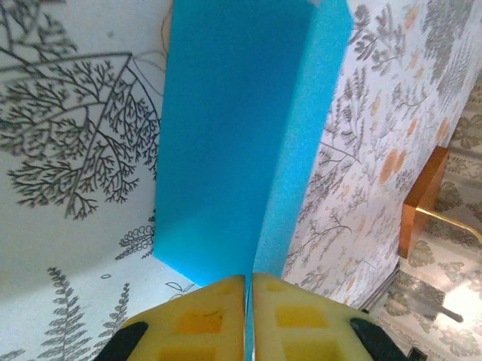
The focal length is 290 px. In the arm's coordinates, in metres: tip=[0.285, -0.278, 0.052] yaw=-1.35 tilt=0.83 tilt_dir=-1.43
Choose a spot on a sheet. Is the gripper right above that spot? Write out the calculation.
Sheet: at (226, 150)
Going straight down, the gripper lands at: (221, 268)
Gap right in the picture ≈ 0.006 m
Gap up in the picture ≈ 0.043 m
Picture right, in the arm's axes = (cos(yaw), sin(yaw)) = (cos(-1.35), sin(-1.35)) = (0.219, -0.976)
Picture up, in the arm's axes = (-sin(yaw), cos(yaw)) = (0.976, 0.219)
Move = gap right * picture right + gap up * picture up = 0.006 * (0.219, -0.976) + 0.043 * (0.976, 0.219) = (0.043, 0.004) m
New position = tip + move = (0.285, -0.278) + (0.043, 0.004) = (0.328, -0.274) m
Distance to move = sqrt(0.043^2 + 0.004^2) = 0.043 m
Lined up (within 0.02 m)? 0.043 >= 0.02, so no
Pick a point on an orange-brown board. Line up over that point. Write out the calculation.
Orange-brown board: at (422, 203)
Going straight down, the gripper lands at: (221, 268)
Gap right in the picture ≈ 0.406 m
Gap up in the picture ≈ -0.175 m (measured parallel to the ground, though from here the point appears above the landing spot)
Picture right, in the arm's axes = (cos(yaw), sin(yaw)) = (cos(-1.35), sin(-1.35)) = (0.219, -0.976)
Picture up, in the arm's axes = (-sin(yaw), cos(yaw)) = (0.976, 0.219)
Move = gap right * picture right + gap up * picture up = 0.406 * (0.219, -0.976) + (-0.175) * (0.976, 0.219) = (-0.082, -0.435) m
New position = tip + move = (0.285, -0.278) + (-0.082, -0.435) = (0.203, -0.713) m
Distance to move = sqrt((-0.082)^2 + (-0.435)^2) = 0.443 m
Lined up already (within 0.02 m)? 0.443 >= 0.02, so no
